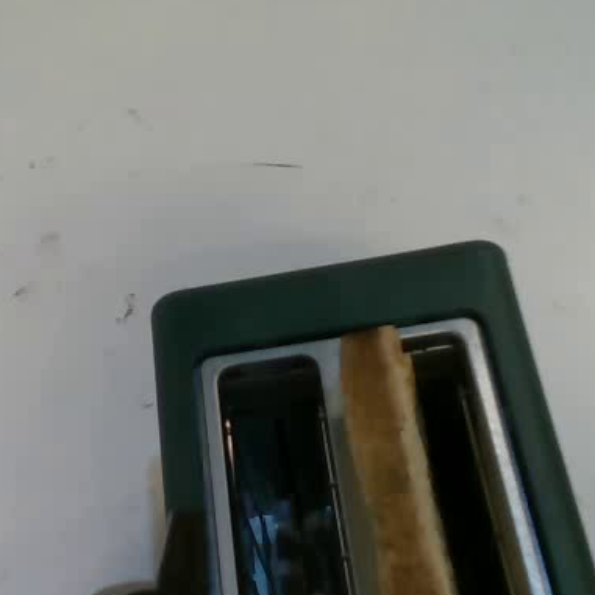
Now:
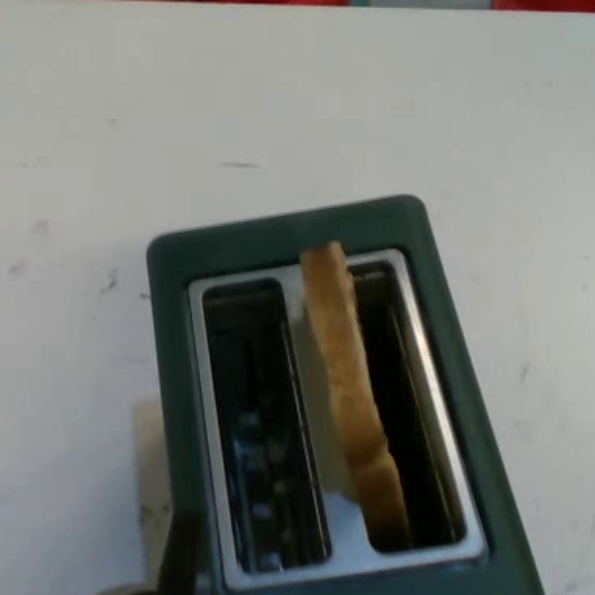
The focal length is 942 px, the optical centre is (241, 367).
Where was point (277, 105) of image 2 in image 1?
[322, 90]
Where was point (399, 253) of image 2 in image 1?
[470, 323]
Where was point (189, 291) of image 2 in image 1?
[202, 371]
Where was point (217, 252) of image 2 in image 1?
[237, 317]
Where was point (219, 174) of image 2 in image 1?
[253, 175]
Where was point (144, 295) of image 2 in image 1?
hidden
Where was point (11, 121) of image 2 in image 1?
[18, 113]
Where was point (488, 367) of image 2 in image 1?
[574, 419]
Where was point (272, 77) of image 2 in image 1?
[316, 56]
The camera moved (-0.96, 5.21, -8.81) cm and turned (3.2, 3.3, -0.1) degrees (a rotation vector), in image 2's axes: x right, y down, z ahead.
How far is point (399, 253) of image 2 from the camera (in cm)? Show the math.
Same point in image 1: (470, 323)
Lens distortion: small
With the camera's turn undone = (470, 323) rotated by (-3.2, -3.3, 0.1) degrees = (413, 376)
Shift in y = 376 - 253 = 123 px
Pixels from centre = 376 - 367 = 9 px
Depth = (focal length * move down - pixels from centre * move ahead) / shift = (942 * 5.21 - 9 * (-8.81)) / 123 = (4907.82 - (-79.29)) / 123 = 4987.11 / 123 = 40.5 cm
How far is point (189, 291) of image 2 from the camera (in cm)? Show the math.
Same point in image 1: (202, 371)
Lens distortion: small
With the camera's turn undone = (202, 371) rotated by (-3.2, -3.3, 0.1) degrees = (147, 424)
Shift in y = 424 - 291 = 133 px
Pixels from centre = 424 - 367 = 57 px
Depth = (focal length * move down - pixels from centre * move ahead) / shift = (942 * 5.21 - 57 * (-8.81)) / 133 = (4907.82 - (-502.17)) / 133 = 5409.99 / 133 = 40.7 cm
